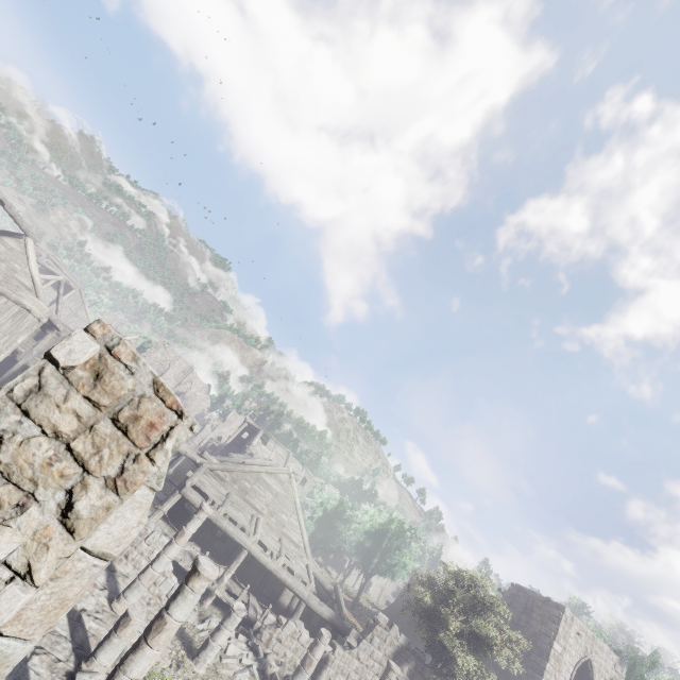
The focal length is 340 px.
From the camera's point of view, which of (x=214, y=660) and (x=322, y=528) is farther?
(x=322, y=528)

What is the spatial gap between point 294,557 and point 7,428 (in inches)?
827

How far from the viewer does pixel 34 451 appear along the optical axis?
2609 millimetres

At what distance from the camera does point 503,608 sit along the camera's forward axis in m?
17.9

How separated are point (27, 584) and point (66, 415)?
1.18m

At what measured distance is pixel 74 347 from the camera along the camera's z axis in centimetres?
284

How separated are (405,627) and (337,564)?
14.9 m

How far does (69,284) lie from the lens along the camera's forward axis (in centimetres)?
4438

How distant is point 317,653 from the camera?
1309 cm

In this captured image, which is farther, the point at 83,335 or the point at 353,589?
the point at 353,589

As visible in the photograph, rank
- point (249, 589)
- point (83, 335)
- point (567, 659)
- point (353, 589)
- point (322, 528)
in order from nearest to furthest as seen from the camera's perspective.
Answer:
point (83, 335) < point (249, 589) < point (567, 659) < point (322, 528) < point (353, 589)

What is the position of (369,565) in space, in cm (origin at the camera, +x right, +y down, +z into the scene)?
(250, 1932, 2909)

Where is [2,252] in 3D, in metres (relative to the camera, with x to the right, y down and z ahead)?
(-20.43, -5.31, 20.59)

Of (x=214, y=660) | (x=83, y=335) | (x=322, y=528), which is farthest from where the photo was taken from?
(x=322, y=528)

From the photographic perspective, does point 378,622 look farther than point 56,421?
Yes

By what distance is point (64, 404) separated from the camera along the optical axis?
274 cm

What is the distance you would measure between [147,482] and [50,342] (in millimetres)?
31077

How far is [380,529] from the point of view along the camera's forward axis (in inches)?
1192

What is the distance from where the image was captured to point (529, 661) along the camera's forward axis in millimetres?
21172

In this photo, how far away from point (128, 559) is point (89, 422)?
1555cm

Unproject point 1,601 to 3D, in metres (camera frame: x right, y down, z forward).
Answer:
(-2.33, 1.81, 2.34)

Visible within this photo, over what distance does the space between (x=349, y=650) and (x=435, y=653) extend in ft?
14.6

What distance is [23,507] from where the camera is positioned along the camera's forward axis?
252 cm
